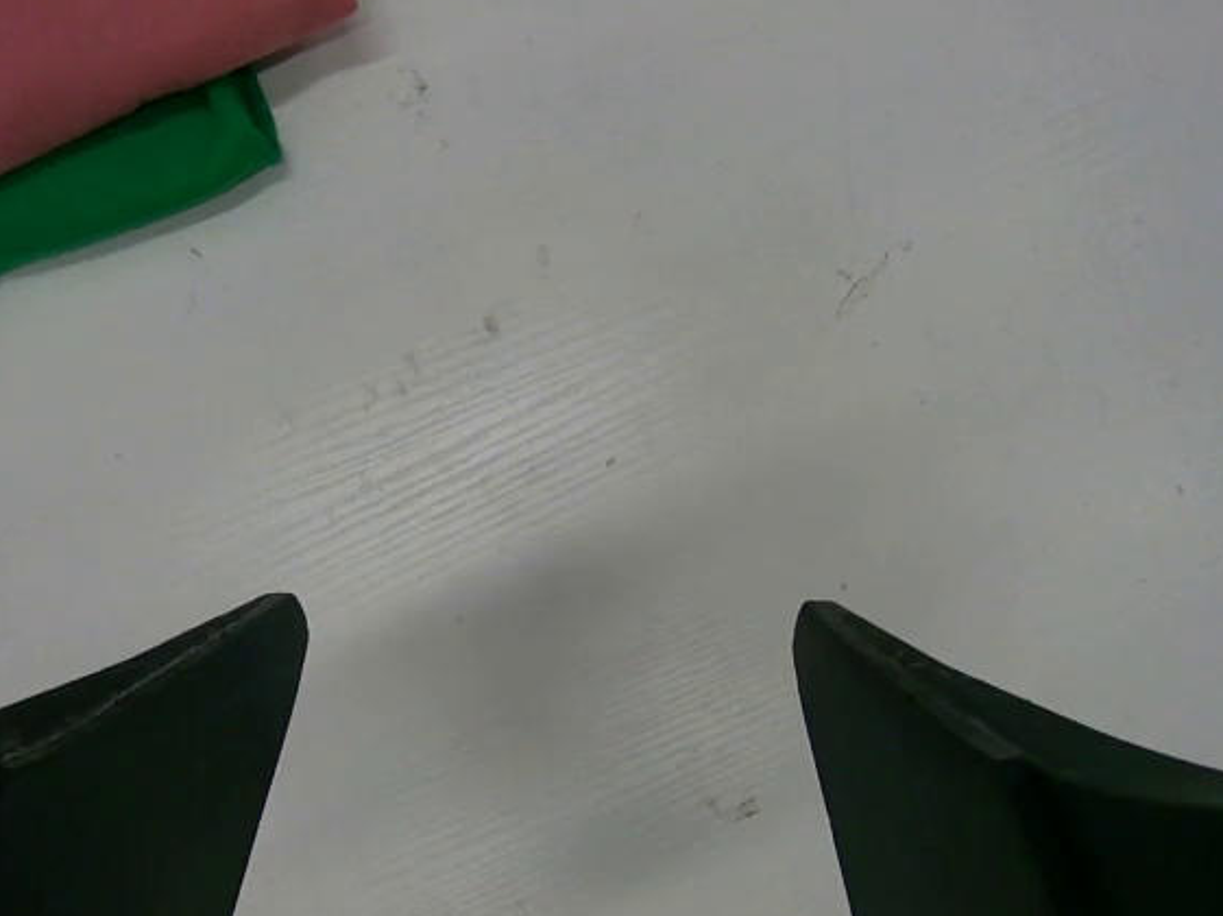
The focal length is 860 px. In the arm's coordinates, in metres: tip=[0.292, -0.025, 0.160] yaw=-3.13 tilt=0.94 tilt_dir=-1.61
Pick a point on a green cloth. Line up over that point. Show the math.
Green cloth: pixel (88, 190)
Spot straight below the gripper: (536, 593)
Error right in the image ≈ -0.143 m
Error up in the image ≈ 0.126 m
Image right, in the arm's axes = (cos(yaw), sin(yaw)) = (cos(-3.13), sin(-3.13)) = (-1.000, -0.012)
Image up, in the arm's axes = (-sin(yaw), cos(yaw)) = (0.012, -1.000)
Move = error right × image right + error up × image up = -0.143 × (-1.000, -0.012) + 0.126 × (0.012, -1.000) = (0.145, -0.124) m
Target = tip + move = (0.292, -0.025) + (0.145, -0.124) = (0.437, -0.149) m
Distance to move = √(0.145² + (-0.124)²) = 0.191 m
Lined up before the move (within 0.02 m)? 0.191 ≥ 0.02, so no
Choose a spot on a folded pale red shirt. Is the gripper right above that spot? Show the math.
Folded pale red shirt: pixel (66, 70)
Spot straight below the gripper: (536, 593)
Error right in the image ≈ -0.136 m
Error up in the image ≈ 0.150 m
Image right, in the arm's axes = (cos(yaw), sin(yaw)) = (cos(-3.13), sin(-3.13)) = (-1.000, -0.012)
Image up, in the arm's axes = (-sin(yaw), cos(yaw)) = (0.012, -1.000)
Move = error right × image right + error up × image up = -0.136 × (-1.000, -0.012) + 0.150 × (0.012, -1.000) = (0.138, -0.148) m
Target = tip + move = (0.292, -0.025) + (0.138, -0.148) = (0.430, -0.173) m
Distance to move = √(0.138² + (-0.148)²) = 0.202 m
Lined up (within 0.02 m)? 0.202 ≥ 0.02, so no
